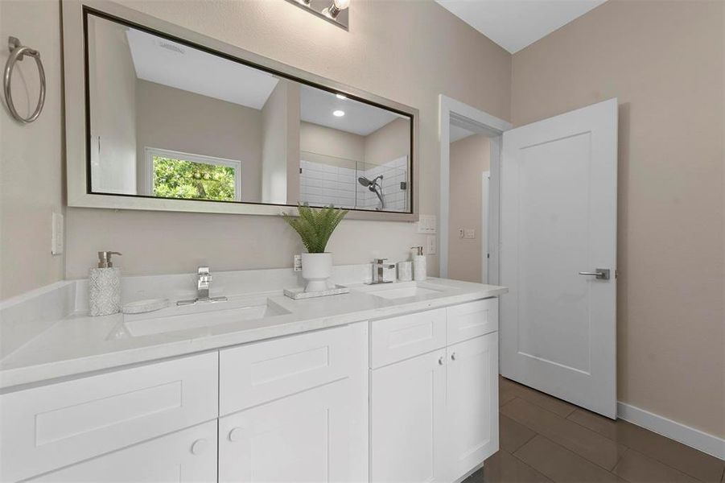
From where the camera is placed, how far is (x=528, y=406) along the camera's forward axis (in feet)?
6.72

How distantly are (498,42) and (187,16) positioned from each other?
2.23 m

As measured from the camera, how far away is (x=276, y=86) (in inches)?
52.6

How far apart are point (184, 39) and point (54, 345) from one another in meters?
1.09

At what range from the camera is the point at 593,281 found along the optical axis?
194cm

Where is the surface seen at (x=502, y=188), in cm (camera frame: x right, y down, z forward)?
(113, -43, 246)

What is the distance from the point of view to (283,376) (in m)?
0.82

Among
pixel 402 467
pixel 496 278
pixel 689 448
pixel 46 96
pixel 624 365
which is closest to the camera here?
pixel 46 96

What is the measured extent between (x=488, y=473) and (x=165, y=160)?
6.37 feet

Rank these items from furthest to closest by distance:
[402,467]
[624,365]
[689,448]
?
[624,365] → [689,448] → [402,467]

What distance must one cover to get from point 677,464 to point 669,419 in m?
0.30

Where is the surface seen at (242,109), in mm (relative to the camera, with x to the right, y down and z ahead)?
(-492, -539, 1243)

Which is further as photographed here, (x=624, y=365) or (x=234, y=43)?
(x=624, y=365)

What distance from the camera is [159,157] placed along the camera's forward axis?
1091mm

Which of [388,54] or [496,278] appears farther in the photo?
[496,278]

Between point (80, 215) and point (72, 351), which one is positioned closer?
point (72, 351)

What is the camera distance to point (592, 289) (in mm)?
1941

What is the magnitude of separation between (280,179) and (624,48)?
2.30 m

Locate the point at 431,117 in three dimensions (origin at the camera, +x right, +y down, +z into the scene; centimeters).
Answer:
(44, -79, 194)

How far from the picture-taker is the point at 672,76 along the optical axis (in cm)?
173

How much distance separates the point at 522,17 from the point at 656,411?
2.63 m

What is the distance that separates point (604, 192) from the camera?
74.3 inches

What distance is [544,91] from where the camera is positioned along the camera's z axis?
231 cm
